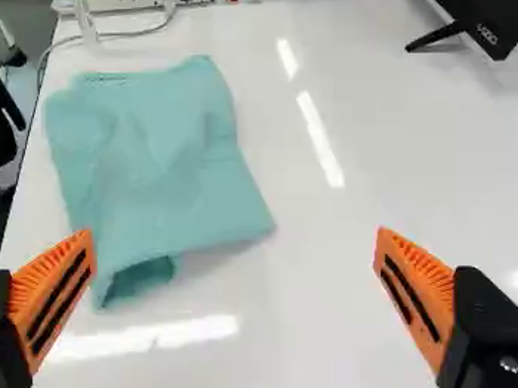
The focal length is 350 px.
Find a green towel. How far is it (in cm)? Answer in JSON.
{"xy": [148, 158], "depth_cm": 30.9}
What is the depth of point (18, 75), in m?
1.603
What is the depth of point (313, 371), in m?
0.219
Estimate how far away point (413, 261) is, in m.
0.144
